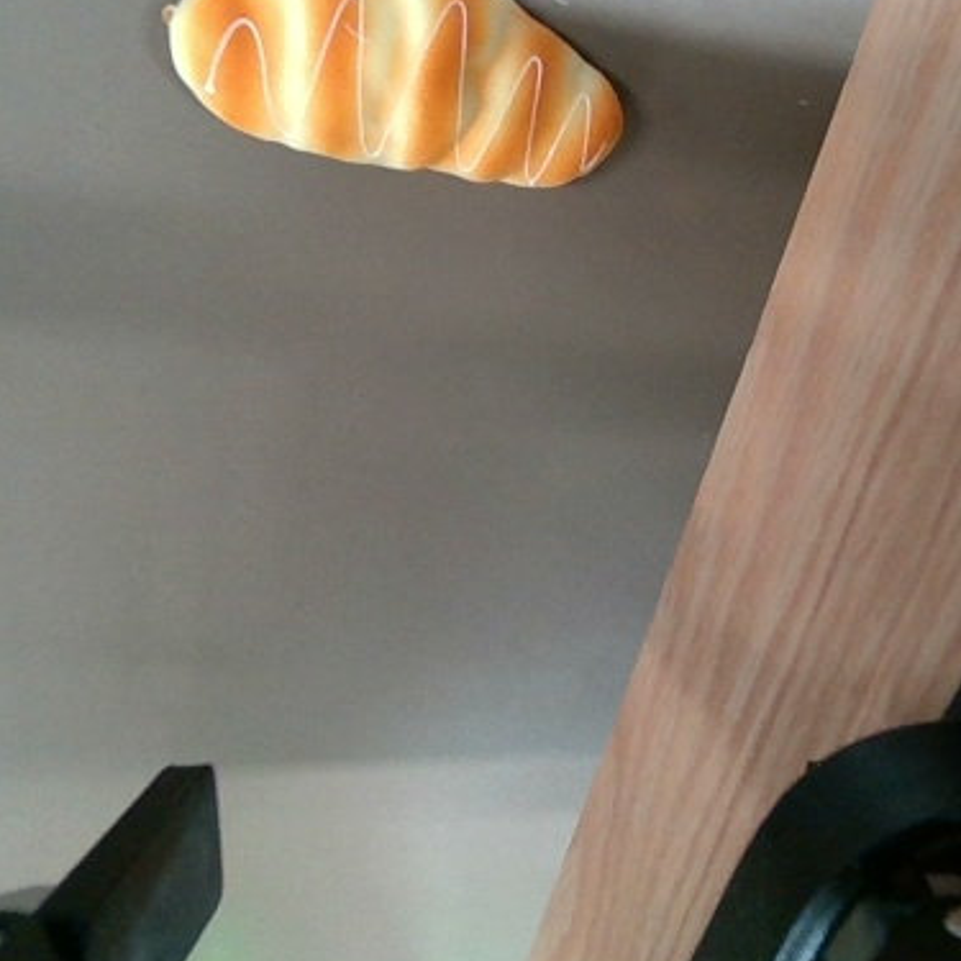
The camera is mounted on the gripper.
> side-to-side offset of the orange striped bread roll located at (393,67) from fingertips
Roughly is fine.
left by 4 centimeters
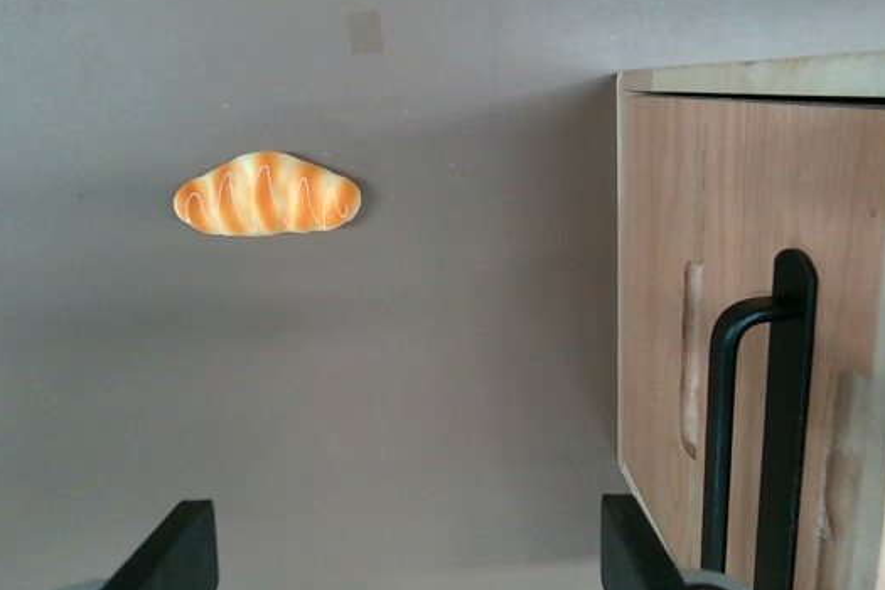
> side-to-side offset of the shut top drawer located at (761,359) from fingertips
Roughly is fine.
right by 16 centimeters
